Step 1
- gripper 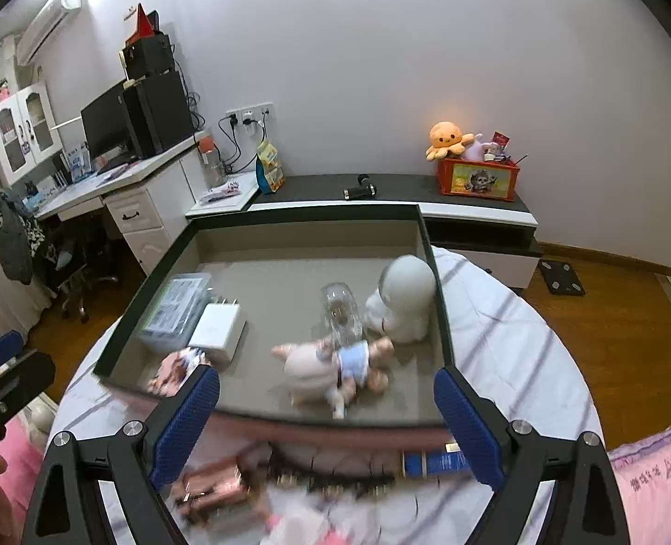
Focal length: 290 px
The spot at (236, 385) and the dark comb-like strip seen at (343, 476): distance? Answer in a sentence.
A straight line from the spot at (236, 385) to the dark comb-like strip seen at (343, 476) would be 117 millimeters long.
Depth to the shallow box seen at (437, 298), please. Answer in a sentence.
Measured from the camera, the shallow box seen at (437, 298) is 206 millimeters away.
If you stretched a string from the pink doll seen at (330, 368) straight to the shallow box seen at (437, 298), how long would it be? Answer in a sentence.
Taking depth into account, the pink doll seen at (330, 368) and the shallow box seen at (437, 298) are 94 millimeters apart.
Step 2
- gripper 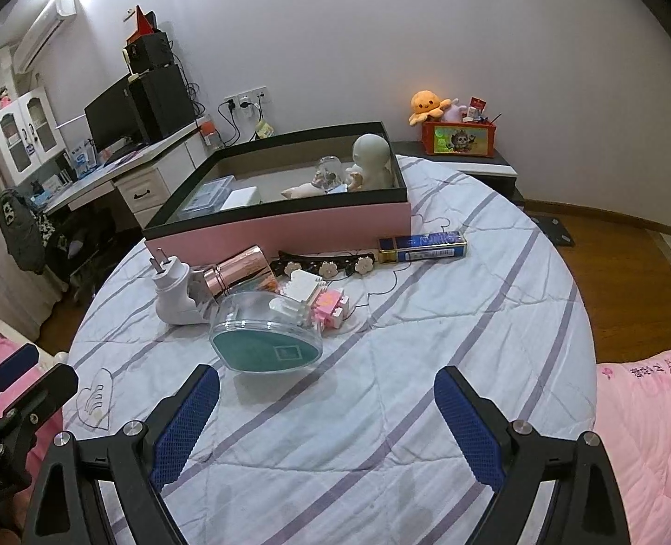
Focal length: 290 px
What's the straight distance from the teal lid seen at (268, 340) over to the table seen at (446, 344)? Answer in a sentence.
distance from the teal lid seen at (268, 340) to the table seen at (446, 344) is roughly 117 millimeters
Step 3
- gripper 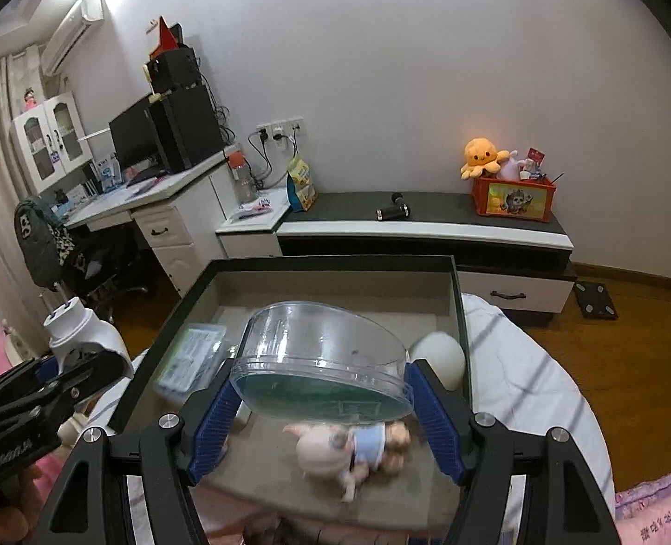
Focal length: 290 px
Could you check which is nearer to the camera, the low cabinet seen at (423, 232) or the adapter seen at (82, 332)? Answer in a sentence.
Between the low cabinet seen at (423, 232) and the adapter seen at (82, 332), the lens is nearest to the adapter.
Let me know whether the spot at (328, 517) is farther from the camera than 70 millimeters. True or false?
True.
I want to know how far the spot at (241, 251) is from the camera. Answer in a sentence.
The spot at (241, 251) has a depth from the camera of 1242 millimeters.
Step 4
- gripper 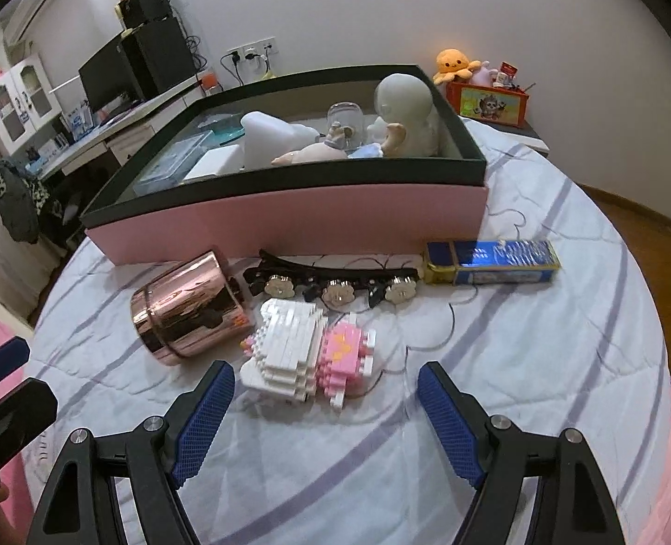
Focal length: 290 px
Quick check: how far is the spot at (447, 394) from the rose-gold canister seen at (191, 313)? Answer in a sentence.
Taking depth into account, the spot at (447, 394) and the rose-gold canister seen at (191, 313) are 108 millimeters apart.
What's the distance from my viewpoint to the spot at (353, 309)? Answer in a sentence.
The estimated depth of the spot at (353, 309) from the camera is 141 millimeters.
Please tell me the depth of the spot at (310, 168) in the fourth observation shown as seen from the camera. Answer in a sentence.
As far as I can tell, the spot at (310, 168) in the fourth observation shown is 124 millimeters from the camera.
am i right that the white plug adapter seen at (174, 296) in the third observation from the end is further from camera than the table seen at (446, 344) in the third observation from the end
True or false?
True.
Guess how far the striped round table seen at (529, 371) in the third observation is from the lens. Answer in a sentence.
The distance between the lens and the striped round table seen at (529, 371) in the third observation is 204 millimeters.
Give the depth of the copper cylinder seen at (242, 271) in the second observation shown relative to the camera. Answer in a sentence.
The z-distance from the camera to the copper cylinder seen at (242, 271) in the second observation shown is 216 millimeters.
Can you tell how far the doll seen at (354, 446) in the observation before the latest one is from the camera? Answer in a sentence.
The photo places the doll seen at (354, 446) in the observation before the latest one at a depth of 162 millimeters.
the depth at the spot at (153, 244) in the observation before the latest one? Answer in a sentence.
From where the picture was taken, the spot at (153, 244) in the observation before the latest one is about 1122 millimeters away.
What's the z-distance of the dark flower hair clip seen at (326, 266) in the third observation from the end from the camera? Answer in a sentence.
Seen from the camera, the dark flower hair clip seen at (326, 266) in the third observation from the end lies at a depth of 243 millimeters.
